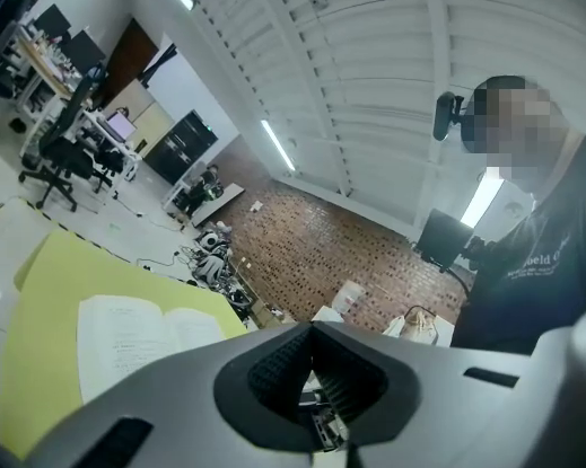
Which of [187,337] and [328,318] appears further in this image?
[328,318]

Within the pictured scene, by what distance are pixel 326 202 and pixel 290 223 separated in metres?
0.911

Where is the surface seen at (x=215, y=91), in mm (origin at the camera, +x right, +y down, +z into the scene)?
(-1680, -2953, 2848)

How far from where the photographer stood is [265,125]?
8.956ft

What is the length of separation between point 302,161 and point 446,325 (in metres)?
4.079

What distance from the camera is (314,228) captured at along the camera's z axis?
3.389 meters

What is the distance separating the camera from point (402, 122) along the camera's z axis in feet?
4.955

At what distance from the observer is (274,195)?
443.8 cm

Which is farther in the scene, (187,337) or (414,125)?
(414,125)

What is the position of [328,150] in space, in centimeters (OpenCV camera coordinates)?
(57.6, -143.0, 270.0)

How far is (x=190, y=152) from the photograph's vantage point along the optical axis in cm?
723.1

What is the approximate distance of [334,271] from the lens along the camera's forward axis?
2.766 meters

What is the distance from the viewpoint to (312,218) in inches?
139.39

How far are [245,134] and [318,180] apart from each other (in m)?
2.100

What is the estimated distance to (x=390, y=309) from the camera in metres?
2.091

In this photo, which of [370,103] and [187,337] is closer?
[187,337]

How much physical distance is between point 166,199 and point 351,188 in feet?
14.662

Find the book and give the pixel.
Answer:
(129,335)
